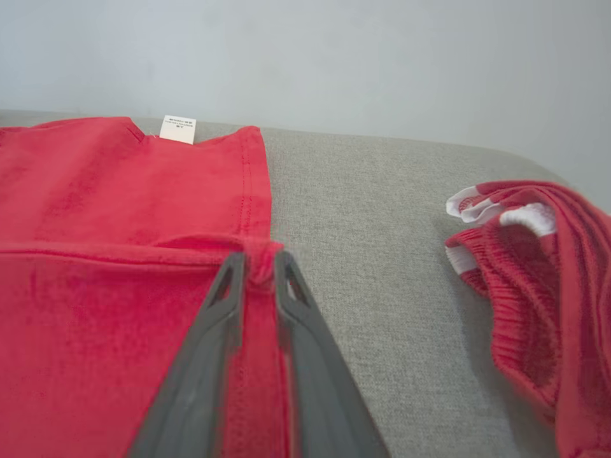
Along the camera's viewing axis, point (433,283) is 17.2 cm out.
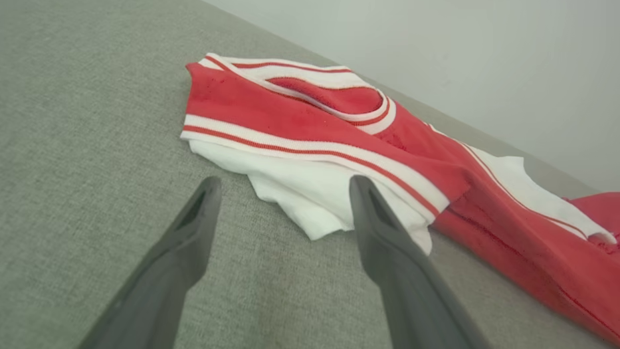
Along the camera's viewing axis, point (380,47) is 54.6 cm out.
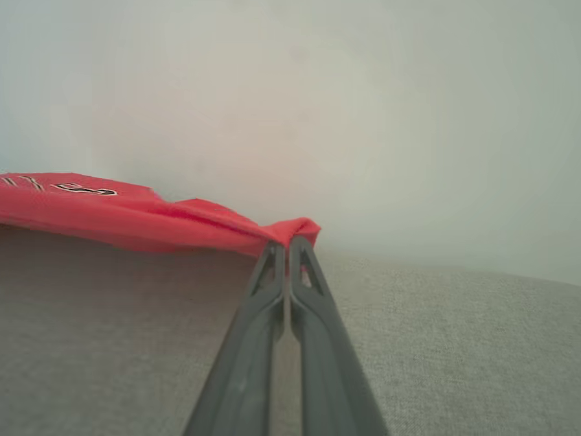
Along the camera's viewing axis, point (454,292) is 23.7 cm out.
